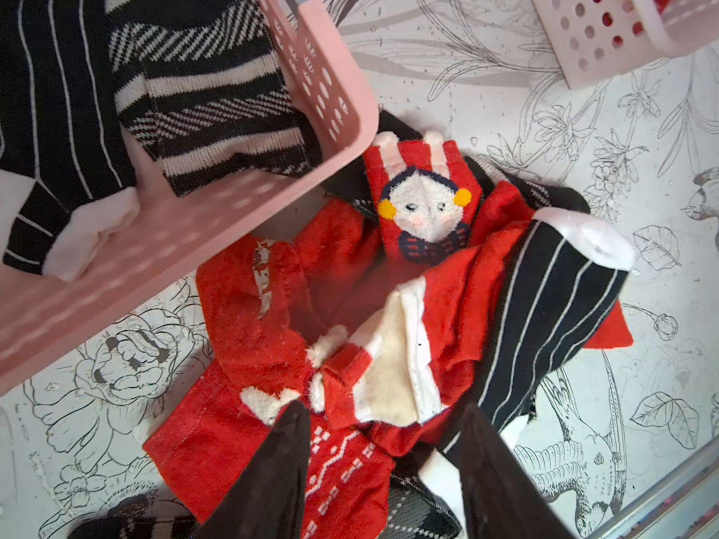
Robot, how far forward along the gripper's axis is the white basket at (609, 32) from your fingertips? Answer: 7.3 in
In the wrist camera image, what side-to-side and up-down translation aligns the tool tip with the black-and-white striped sock at (34, 193)? Answer: left: 7.4 in and up: 0.5 in
Shift needed to aim at the white basket, excluding any forward motion? Answer: right: 5.4 in and up: 3.3 in
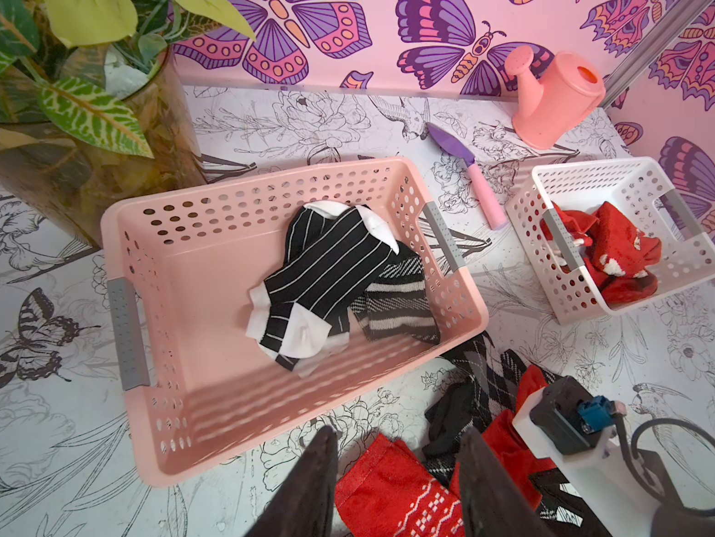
Robot, how far forward along the gripper's axis is the pink basket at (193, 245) from your fingertips? Answer: 9.5 in
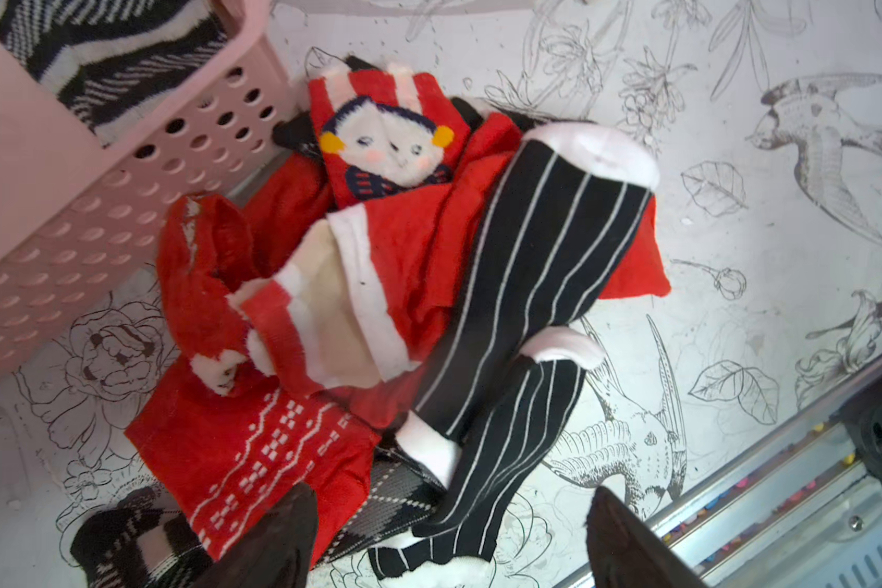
Robot, how far forward along the gripper's axis is the pink basket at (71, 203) from your fingertips? Answer: 2.5 in
